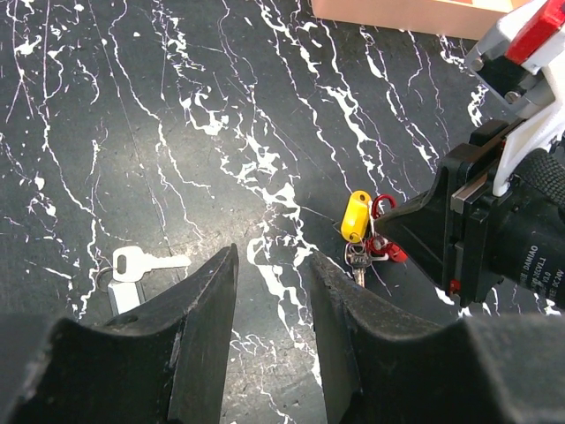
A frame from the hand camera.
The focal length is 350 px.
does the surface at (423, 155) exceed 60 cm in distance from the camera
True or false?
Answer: False
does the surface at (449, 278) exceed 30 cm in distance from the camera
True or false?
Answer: False
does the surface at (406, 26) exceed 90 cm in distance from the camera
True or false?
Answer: False
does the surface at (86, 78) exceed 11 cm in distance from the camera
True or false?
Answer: True
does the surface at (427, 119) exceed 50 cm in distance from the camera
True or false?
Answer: False
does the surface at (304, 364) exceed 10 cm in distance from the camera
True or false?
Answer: True
